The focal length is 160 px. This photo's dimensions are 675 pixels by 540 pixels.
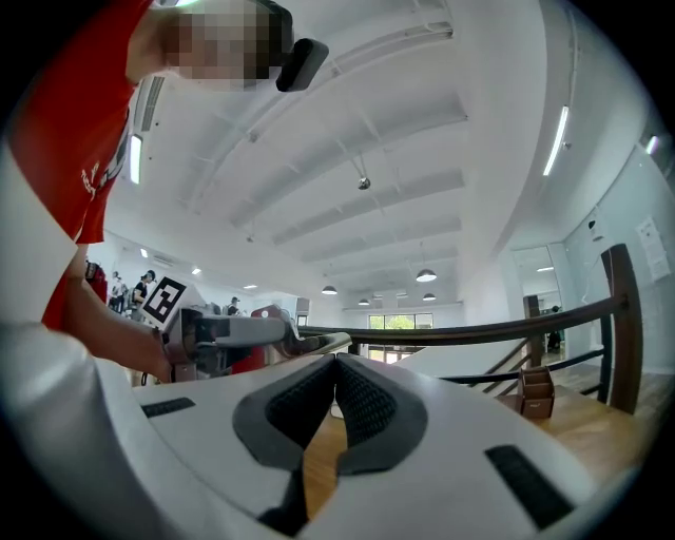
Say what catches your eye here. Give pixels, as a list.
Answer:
- small brown box (536, 392)

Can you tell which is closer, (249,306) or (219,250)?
(219,250)

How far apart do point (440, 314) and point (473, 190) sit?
524.2cm

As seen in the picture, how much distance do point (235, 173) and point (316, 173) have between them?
1.57 m

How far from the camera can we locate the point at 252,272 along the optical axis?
4.83m

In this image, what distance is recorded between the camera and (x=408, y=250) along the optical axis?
4741mm

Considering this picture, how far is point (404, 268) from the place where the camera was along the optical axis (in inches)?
223.59

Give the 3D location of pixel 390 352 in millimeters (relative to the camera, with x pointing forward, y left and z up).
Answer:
(6366, -2288, -3545)

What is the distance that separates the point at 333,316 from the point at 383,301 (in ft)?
7.37

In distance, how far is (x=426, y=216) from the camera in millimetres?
3621

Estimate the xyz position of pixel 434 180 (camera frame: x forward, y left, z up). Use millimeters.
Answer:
(2714, -1951, 1864)

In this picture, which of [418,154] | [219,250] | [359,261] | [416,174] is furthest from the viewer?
[359,261]

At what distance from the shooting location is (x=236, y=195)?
2990mm

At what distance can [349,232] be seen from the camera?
438.6cm

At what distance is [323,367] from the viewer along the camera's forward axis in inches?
3.77

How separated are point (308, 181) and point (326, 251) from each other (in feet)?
8.96

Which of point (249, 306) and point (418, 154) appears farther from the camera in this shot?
point (249, 306)

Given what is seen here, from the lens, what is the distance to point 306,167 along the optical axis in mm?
2564
